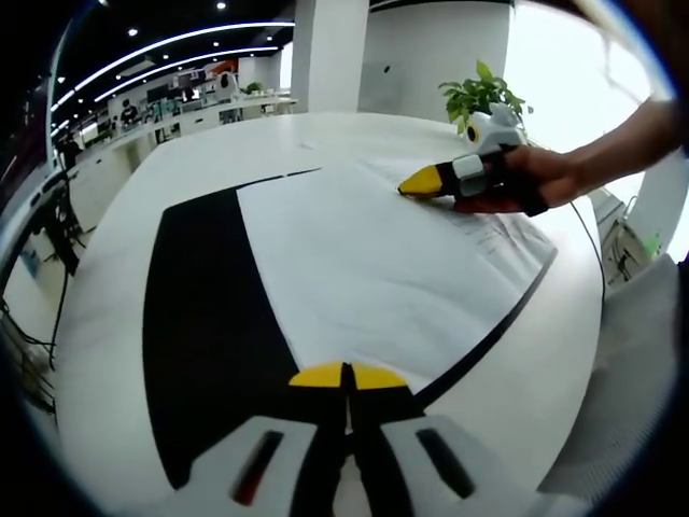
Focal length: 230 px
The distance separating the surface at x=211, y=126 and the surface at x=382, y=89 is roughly 240.9 cm.
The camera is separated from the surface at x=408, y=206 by 25.1 cm.
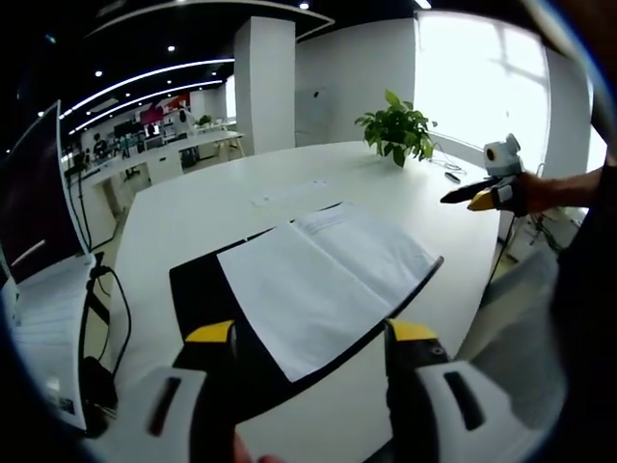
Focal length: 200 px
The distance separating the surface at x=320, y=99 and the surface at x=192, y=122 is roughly 280.2 cm.
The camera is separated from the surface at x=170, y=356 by 19.9 cm.
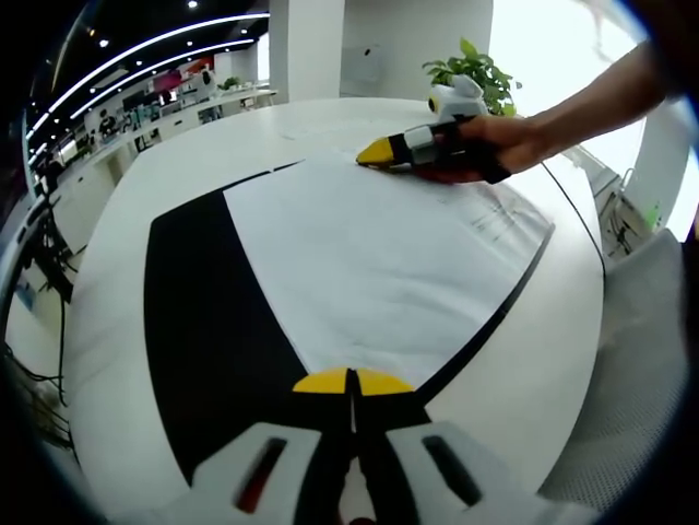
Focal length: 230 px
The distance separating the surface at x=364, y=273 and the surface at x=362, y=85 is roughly 353.7 cm.
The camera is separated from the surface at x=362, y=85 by 260.7 cm.
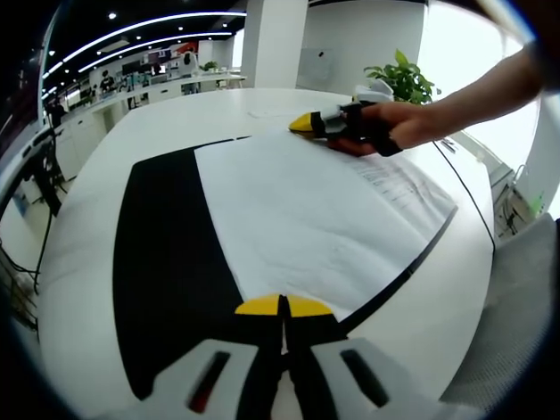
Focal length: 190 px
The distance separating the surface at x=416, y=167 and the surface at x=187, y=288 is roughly 45.3 cm.
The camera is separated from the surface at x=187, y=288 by 11.9 cm.
